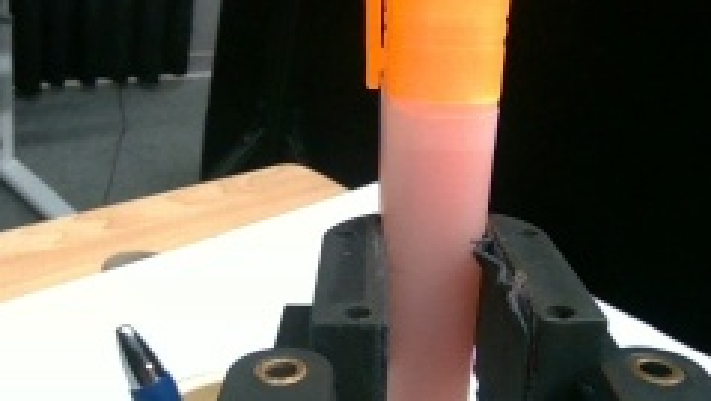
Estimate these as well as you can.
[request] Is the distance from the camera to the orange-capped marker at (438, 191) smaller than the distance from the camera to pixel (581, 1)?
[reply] Yes
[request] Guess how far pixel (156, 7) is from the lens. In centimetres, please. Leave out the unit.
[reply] 240.3
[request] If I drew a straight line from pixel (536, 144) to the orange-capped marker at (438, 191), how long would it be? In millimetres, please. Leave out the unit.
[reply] 1045
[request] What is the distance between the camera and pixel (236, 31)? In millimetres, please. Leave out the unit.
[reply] 1446
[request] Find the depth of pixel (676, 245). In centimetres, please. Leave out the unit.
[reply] 96.6
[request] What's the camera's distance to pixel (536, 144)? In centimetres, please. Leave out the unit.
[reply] 108.8
